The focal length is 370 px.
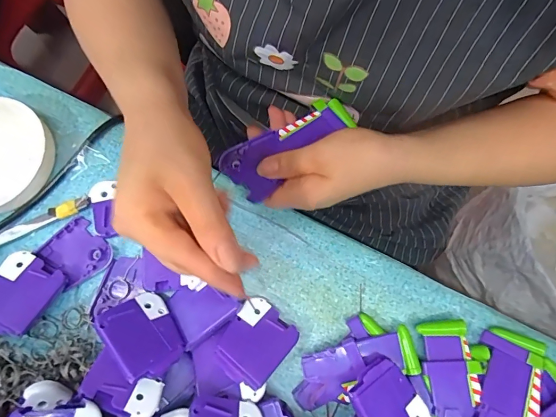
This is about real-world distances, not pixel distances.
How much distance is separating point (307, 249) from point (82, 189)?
215mm

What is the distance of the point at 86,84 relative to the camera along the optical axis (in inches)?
38.44

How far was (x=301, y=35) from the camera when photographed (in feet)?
0.82

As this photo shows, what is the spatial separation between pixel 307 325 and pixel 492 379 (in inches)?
5.86

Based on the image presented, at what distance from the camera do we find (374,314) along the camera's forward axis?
1.054 feet

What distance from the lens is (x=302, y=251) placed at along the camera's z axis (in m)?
0.34

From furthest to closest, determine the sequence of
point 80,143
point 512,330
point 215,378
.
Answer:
point 80,143, point 512,330, point 215,378

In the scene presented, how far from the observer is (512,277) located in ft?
2.21

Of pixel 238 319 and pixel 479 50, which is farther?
pixel 238 319

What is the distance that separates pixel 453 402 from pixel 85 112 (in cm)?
41.5

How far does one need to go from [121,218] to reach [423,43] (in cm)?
22.4

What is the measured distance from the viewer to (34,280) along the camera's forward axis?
0.31m

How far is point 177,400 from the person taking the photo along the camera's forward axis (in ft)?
0.97

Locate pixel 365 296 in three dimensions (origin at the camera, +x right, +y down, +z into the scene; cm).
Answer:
(7.7, 7.7, 32.6)

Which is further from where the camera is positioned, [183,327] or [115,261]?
[115,261]

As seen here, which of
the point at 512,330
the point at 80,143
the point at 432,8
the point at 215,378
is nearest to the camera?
the point at 432,8

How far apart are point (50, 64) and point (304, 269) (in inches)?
49.64

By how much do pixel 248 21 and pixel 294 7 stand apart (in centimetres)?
4.8

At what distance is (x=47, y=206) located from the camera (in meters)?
0.34

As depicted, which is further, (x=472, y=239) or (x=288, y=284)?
(x=472, y=239)

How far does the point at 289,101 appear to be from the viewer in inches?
14.14

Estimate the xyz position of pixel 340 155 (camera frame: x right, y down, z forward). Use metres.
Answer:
(0.047, -0.040, 0.279)

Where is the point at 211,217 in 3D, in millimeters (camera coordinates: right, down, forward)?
(-39, 5, 222)
